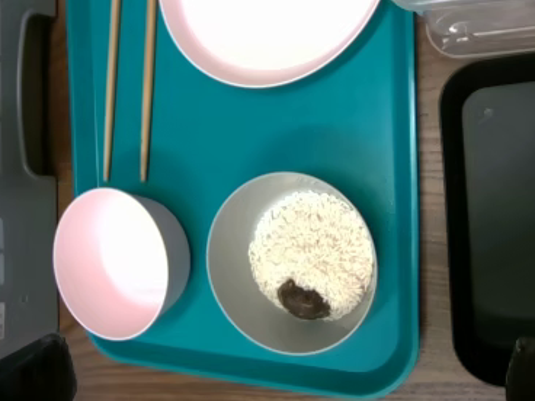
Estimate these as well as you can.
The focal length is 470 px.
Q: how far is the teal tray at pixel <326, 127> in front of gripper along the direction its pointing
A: It's 25.6 centimetres.
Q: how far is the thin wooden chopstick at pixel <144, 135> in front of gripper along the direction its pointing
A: It's 31.0 centimetres.
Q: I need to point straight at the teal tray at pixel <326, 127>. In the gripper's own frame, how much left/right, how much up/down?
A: Shift 2.6 centimetres to the right and 2.9 centimetres down.
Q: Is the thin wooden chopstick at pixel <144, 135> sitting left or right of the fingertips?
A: The thin wooden chopstick at pixel <144, 135>? left.
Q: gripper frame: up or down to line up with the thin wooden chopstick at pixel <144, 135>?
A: It's down.
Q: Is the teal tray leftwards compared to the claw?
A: No.
